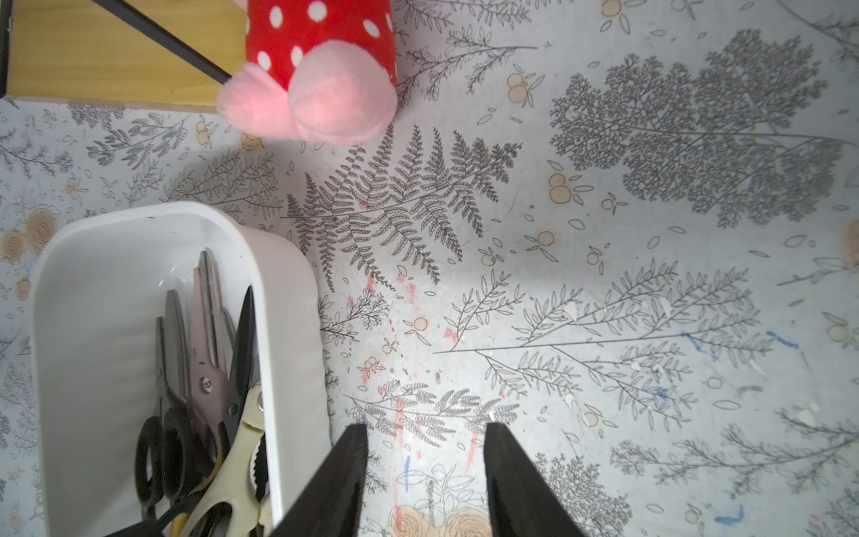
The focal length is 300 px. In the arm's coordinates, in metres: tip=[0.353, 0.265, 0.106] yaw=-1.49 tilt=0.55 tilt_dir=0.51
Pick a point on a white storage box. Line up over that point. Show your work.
White storage box: at (112, 263)
Going straight down, the gripper lands at: (463, 362)
Gap right in the image ≈ -0.232 m
Gap up in the image ≈ 0.054 m
Image right, in the arm's axes = (cos(yaw), sin(yaw)) = (cos(-1.49), sin(-1.49)) = (0.081, -0.997)
Image up, in the arm's axes = (-sin(yaw), cos(yaw)) = (0.997, 0.081)
Move = gap right · image right + gap up · image up = -0.232 · (0.081, -0.997) + 0.054 · (0.997, 0.081) = (0.035, 0.236) m
New position = tip + move = (0.353, 0.265) + (0.035, 0.236) = (0.388, 0.501) m
Distance to move = √(0.035² + 0.236²) = 0.239 m
Lined up already (within 0.02 m)? 0.239 ≥ 0.02, so no
